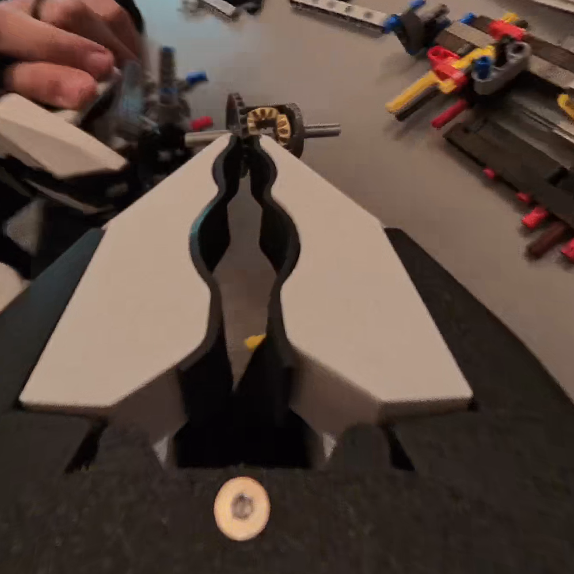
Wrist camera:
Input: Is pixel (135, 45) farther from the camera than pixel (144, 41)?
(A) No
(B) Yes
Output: A
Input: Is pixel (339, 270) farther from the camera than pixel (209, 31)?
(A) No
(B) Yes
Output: A
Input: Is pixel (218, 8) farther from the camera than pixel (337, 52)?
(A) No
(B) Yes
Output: B
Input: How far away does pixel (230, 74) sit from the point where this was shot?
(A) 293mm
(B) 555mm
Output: A
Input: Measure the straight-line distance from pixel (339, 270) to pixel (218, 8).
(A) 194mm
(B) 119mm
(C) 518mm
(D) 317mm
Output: D
